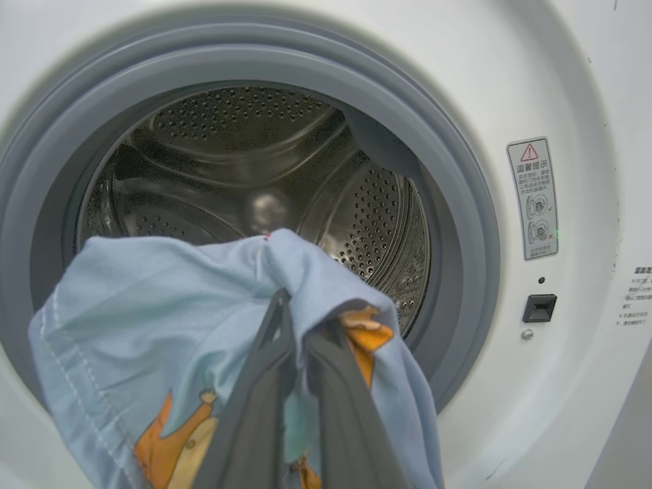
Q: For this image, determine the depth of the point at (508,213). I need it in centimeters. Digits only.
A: 21.6
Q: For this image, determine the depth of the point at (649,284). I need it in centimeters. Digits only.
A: 22.9
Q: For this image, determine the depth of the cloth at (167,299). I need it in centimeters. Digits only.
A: 9.0
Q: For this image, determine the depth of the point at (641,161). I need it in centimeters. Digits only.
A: 19.6
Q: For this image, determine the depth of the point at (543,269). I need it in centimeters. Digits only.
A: 23.3
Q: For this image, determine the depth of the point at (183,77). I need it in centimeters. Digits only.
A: 15.5
